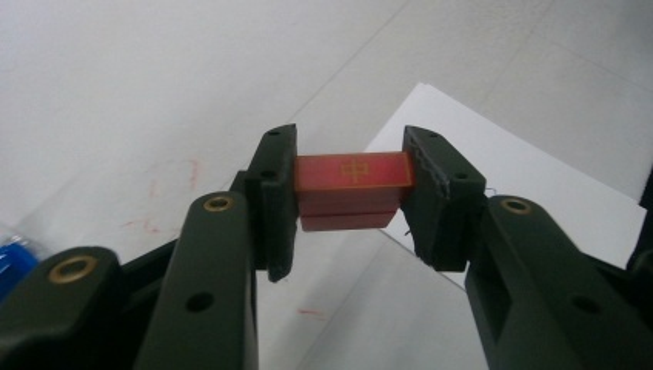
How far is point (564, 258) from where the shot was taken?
0.202ft

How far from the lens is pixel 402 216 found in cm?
18.9

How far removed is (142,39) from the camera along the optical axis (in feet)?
0.784

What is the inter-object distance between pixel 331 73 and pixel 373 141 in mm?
61

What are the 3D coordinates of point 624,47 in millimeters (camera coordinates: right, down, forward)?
(228, -106, 254)

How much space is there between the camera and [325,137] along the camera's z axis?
0.687ft

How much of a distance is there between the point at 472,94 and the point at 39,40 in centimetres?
30.5

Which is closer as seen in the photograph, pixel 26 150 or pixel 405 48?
pixel 26 150

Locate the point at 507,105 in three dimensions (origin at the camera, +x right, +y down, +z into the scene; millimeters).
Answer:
(123, -54, 226)

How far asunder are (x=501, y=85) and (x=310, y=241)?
0.173m

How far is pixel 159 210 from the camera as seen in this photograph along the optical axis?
186 mm

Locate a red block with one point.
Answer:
[353, 181]

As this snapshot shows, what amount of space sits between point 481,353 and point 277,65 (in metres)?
0.211

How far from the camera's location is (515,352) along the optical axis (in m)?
0.061

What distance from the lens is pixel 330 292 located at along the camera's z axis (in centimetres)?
17.0

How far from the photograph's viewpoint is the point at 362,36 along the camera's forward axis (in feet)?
0.810

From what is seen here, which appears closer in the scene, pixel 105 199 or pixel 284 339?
pixel 284 339

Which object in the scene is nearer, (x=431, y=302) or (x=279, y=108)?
(x=431, y=302)
